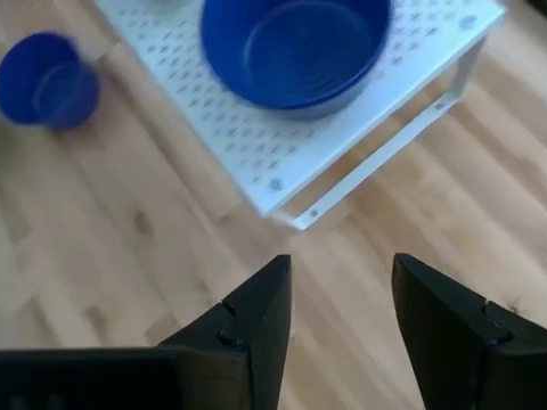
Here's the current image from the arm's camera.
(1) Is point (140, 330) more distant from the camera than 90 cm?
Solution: No.
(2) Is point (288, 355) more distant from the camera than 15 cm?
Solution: Yes.
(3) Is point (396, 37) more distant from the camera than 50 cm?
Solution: No.
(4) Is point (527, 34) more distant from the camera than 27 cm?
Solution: Yes.
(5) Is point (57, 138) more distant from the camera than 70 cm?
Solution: No.
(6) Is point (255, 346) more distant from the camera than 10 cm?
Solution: No.
